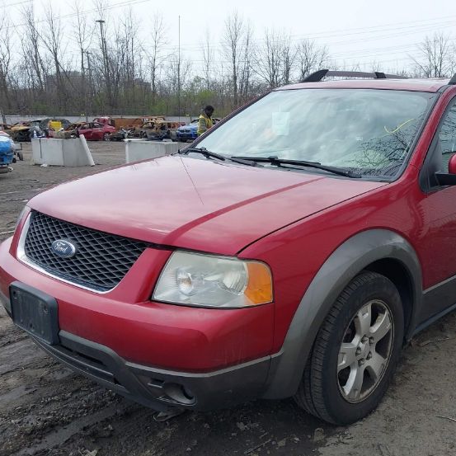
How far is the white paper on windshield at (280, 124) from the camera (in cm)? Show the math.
Opposite edges: (280, 111), (280, 135)
True size ~ 16.2 cm
Apparent size = 135 - 111 = 24 px
Focal length ~ 540 px
Depth = focal length * true size / apparent size = 540 * 16.2 / 24 = 364.5 cm
